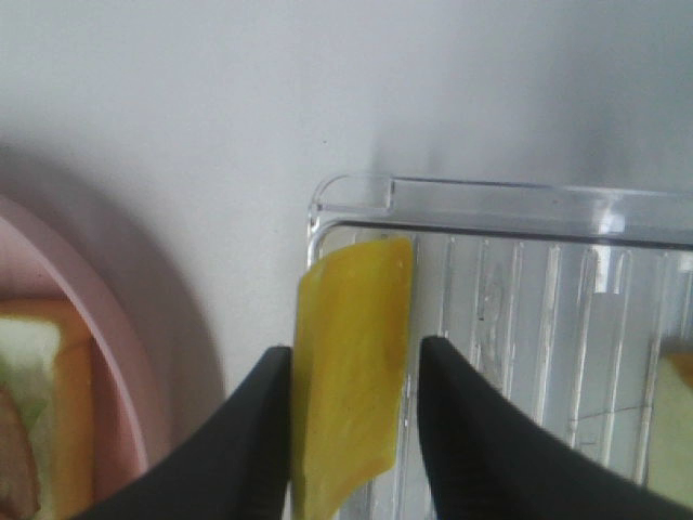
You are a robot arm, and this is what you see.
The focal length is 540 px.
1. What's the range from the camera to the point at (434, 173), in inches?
7.1 in.
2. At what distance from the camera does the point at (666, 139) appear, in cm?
17.0 cm.
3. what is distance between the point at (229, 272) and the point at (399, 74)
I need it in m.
0.090 m.
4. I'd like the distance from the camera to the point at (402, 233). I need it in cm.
18.2 cm.
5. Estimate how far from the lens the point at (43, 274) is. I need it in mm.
192 mm.
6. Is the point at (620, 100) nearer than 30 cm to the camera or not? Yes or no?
Yes.
